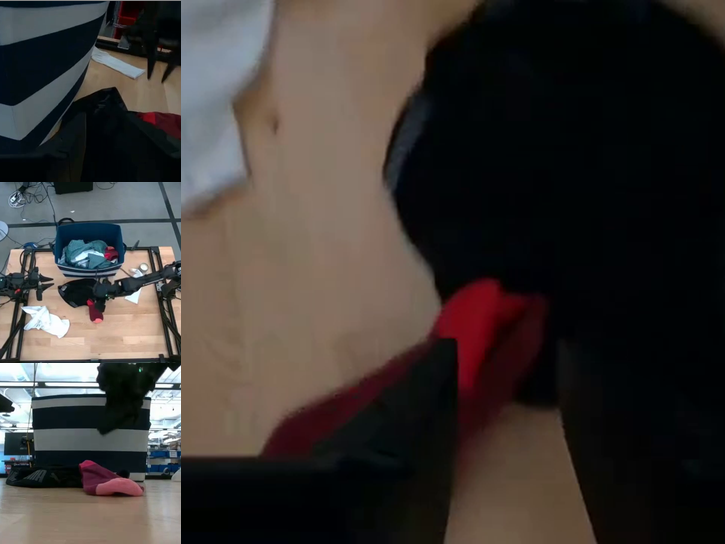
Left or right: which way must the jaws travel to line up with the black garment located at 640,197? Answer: Right.
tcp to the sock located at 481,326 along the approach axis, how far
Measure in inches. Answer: 2.9 inches.
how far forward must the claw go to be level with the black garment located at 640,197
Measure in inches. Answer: 5.3 inches.
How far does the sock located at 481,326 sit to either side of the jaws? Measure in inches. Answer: Left 0.1 inches.
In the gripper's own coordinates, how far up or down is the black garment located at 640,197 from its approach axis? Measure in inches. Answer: Up 0.3 inches.
